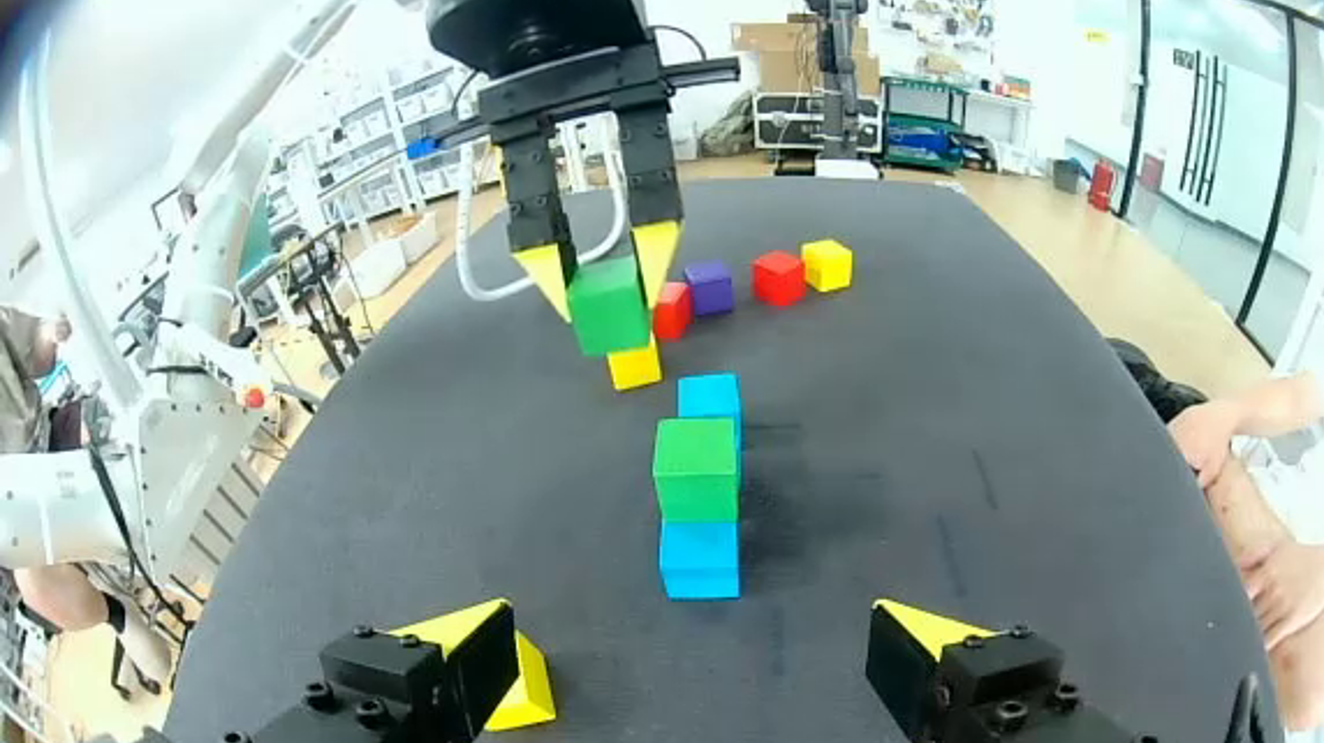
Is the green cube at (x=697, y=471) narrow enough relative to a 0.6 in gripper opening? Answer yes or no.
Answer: No.
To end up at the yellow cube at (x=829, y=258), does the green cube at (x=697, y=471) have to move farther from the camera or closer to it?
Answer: Farther.
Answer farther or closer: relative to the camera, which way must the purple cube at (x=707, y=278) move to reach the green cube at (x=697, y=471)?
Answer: Closer.
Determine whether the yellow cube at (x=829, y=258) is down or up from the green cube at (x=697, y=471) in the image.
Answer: Up.
